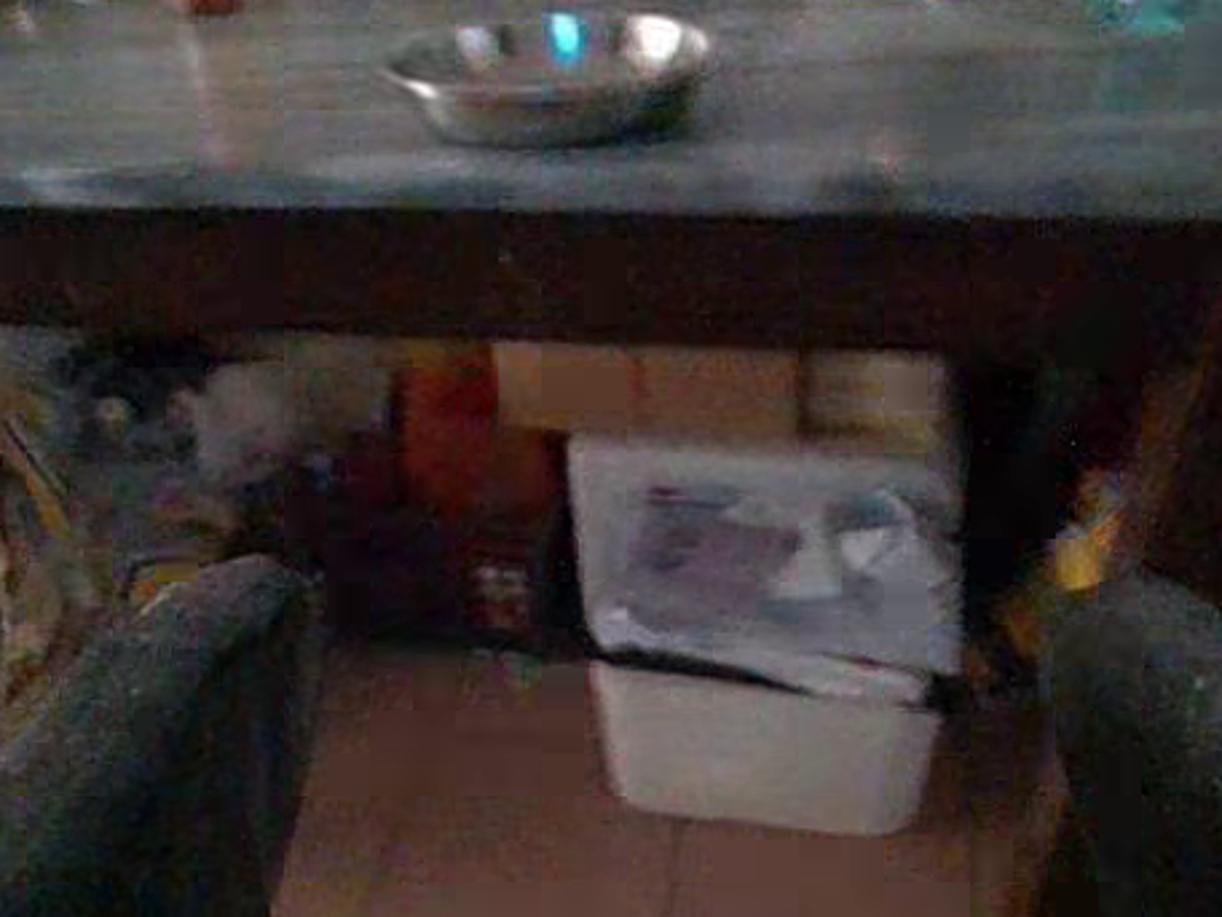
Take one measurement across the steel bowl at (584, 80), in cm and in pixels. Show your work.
Real size ~ 13.2 cm
Edge pixels: (392, 80), (698, 80)
Size in pixels = 698 - 392 = 306 px
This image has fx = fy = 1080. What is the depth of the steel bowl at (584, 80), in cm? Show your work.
Depth = focal length * real size / size in pixels = 1080 * 13.2 / 306 = 46.6 cm
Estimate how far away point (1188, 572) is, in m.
0.533
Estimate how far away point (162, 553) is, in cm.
112.4
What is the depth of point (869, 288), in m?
0.466
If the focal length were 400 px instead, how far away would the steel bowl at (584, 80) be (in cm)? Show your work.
Depth = focal length * real size / size in pixels = 400 * 13.2 / 306 = 17.3 cm
